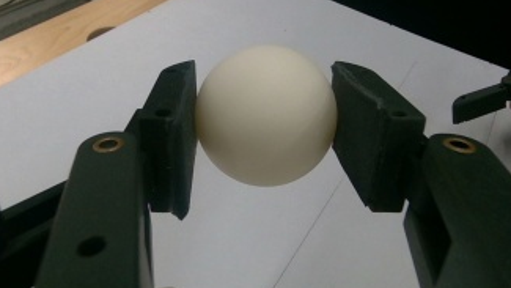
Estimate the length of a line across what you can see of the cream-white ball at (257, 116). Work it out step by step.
Real size ≈ 4.2 cm
Opposite edges: (197, 116), (335, 116)
Apparent size = 335 - 197 = 138 px
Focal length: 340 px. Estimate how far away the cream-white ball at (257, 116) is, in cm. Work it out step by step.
Depth = focal length * real size / apparent size = 340 * 4.2 / 138 = 10.3 cm
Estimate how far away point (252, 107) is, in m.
0.096
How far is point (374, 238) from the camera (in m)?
0.247
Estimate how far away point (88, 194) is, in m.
0.062
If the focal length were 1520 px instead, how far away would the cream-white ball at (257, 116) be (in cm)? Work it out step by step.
Depth = focal length * real size / apparent size = 1520 * 4.2 / 138 = 46.3 cm
